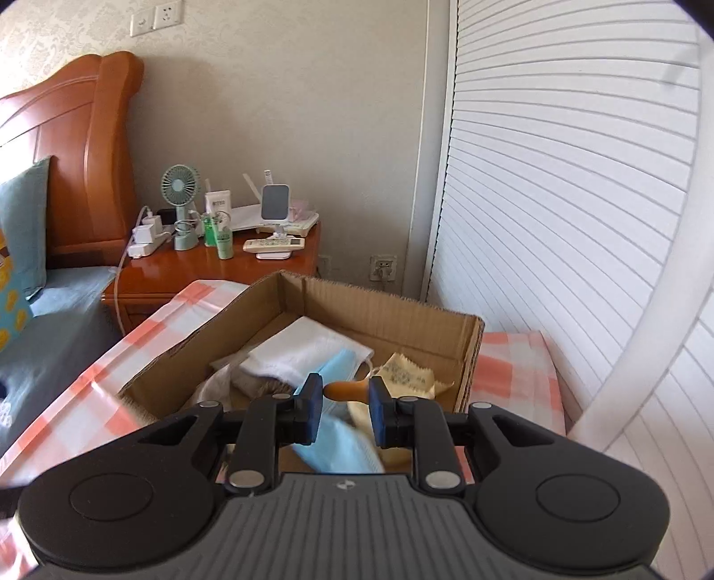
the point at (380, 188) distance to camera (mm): 913
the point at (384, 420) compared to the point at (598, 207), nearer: point at (384, 420)
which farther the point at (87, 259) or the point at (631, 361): point at (87, 259)
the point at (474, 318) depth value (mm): 334
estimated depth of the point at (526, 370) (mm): 360
